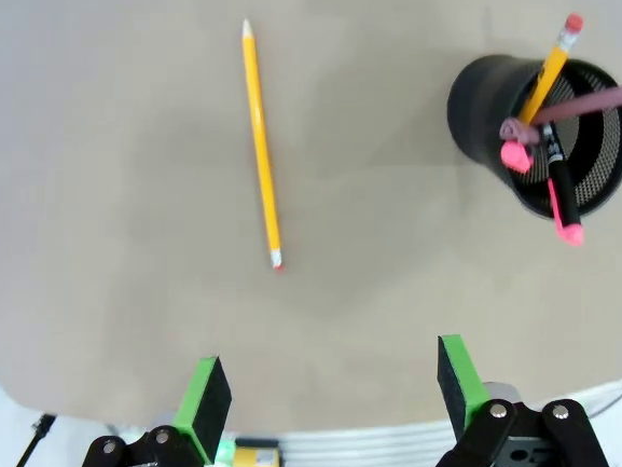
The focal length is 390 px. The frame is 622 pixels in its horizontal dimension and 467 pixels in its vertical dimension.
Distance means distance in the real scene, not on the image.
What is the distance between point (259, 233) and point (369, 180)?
9.2cm

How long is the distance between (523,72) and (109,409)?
0.519 metres

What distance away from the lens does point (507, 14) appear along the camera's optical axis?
217mm

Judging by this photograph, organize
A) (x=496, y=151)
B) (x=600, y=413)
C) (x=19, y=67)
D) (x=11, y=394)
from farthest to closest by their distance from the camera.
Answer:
1. (x=600, y=413)
2. (x=11, y=394)
3. (x=19, y=67)
4. (x=496, y=151)

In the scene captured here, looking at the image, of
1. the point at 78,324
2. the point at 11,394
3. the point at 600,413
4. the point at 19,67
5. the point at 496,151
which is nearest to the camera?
the point at 496,151

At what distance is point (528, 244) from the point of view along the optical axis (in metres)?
0.286

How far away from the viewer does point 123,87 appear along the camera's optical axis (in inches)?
10.00

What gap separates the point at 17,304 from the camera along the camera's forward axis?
0.348 meters

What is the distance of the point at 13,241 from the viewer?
0.314 meters

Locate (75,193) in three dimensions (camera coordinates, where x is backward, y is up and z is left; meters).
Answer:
(-0.290, 0.035, 0.200)

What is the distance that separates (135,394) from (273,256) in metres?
0.252

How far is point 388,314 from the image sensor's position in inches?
12.62

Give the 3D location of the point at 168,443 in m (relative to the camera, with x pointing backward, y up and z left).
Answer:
(-0.092, -0.058, 0.040)

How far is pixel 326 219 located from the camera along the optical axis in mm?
289

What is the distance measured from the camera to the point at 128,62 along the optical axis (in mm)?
246

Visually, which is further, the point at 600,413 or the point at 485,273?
the point at 600,413

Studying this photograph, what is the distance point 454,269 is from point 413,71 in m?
0.156

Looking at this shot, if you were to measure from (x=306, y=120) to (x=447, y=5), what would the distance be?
0.126 m

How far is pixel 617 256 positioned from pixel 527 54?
206 mm

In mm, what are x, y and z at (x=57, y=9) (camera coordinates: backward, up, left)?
(-226, 178, 201)

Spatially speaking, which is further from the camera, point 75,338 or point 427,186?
point 75,338

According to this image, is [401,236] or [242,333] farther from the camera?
[242,333]

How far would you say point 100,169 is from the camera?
28.1 cm
